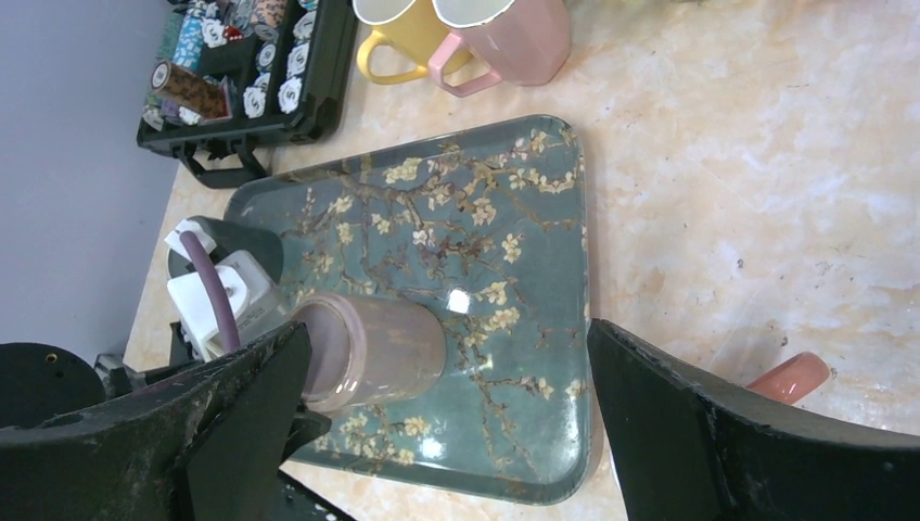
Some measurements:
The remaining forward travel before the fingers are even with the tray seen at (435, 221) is 23 cm.
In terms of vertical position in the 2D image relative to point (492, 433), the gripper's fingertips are further up.
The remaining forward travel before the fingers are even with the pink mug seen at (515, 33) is 26 cm.
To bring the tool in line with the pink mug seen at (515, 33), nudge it right.
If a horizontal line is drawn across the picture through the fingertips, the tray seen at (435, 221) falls above it.
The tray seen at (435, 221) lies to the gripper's left.
